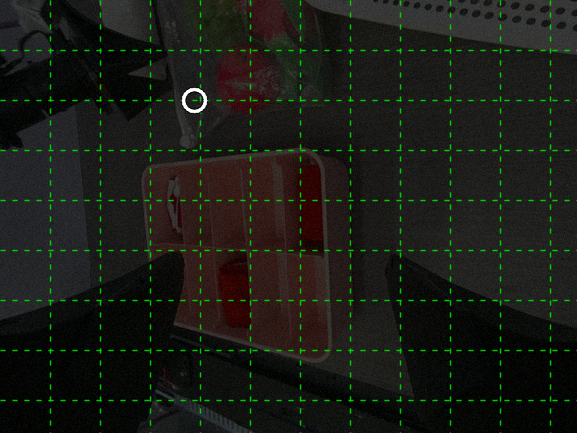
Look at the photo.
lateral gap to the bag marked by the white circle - left: 127 millimetres
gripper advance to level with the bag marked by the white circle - 338 millimetres
